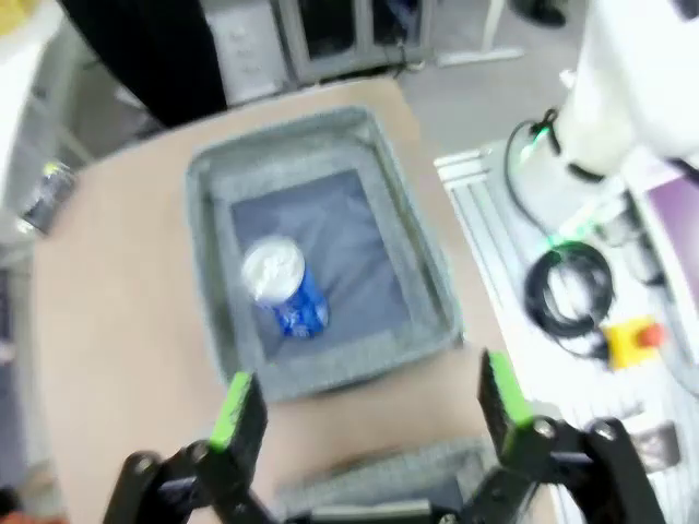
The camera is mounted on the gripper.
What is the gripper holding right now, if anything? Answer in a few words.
Nothing, it's empty.
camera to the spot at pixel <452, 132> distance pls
1589 mm
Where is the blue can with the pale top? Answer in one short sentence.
The blue can is inside a grey bin on the table.
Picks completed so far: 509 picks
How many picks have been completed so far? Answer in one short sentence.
So far, 509 picks have been completed.
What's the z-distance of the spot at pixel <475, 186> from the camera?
623 mm
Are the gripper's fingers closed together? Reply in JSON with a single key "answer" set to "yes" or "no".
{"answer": "no"}
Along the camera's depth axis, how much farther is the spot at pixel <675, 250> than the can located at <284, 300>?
197 mm
